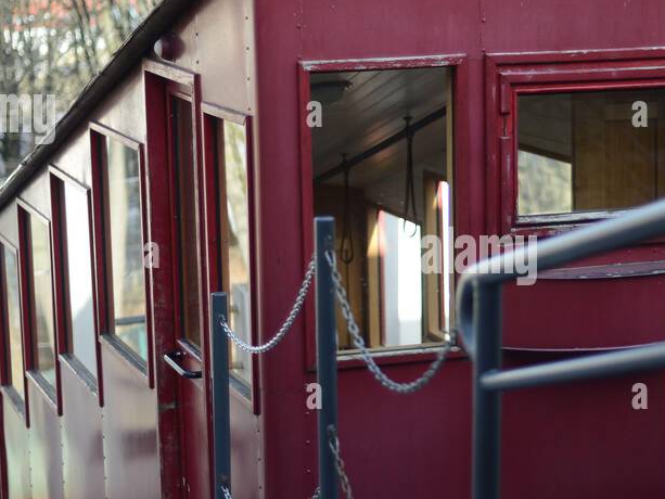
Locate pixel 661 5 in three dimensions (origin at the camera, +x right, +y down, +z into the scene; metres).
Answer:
(1.16, -0.86, 5.29)

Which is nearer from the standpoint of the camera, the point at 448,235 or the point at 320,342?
the point at 320,342

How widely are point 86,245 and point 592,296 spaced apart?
11.9 ft

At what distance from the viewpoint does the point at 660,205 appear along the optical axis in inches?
84.4

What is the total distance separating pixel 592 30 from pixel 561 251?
2.89m

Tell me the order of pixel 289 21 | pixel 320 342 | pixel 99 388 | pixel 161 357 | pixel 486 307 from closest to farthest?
pixel 486 307
pixel 320 342
pixel 289 21
pixel 161 357
pixel 99 388

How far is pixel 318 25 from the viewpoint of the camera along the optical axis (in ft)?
16.5

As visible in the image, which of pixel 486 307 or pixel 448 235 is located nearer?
pixel 486 307

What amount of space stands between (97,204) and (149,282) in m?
1.18

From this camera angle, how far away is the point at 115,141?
7.38m

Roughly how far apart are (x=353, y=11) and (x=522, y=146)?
2.65 feet

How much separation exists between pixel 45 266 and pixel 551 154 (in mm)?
4918

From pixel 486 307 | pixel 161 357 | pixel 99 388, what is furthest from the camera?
pixel 99 388

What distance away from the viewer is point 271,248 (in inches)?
200

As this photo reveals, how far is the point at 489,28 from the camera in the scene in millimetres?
5173

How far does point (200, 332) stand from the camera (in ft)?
20.4

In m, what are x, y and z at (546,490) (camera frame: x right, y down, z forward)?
(0.77, 0.87, 5.39)

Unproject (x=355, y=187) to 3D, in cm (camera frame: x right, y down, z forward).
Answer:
(8, -22, 532)

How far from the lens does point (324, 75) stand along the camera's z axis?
5.10m

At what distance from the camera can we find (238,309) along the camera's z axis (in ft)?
18.3

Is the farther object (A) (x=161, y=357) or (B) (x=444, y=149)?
(A) (x=161, y=357)

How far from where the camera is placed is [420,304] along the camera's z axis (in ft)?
17.9

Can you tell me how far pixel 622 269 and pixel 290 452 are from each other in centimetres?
133
